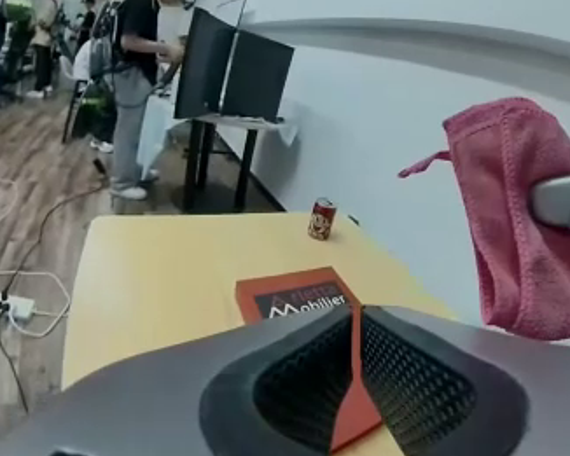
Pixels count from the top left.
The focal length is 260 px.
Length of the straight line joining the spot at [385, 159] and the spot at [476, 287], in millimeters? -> 759 mm
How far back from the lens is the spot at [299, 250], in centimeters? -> 57.2 cm
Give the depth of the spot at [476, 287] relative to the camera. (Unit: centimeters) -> 90.0 cm
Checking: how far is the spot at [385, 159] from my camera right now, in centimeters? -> 125.6 cm
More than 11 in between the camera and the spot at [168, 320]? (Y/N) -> Y
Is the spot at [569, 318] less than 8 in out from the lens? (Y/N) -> Y
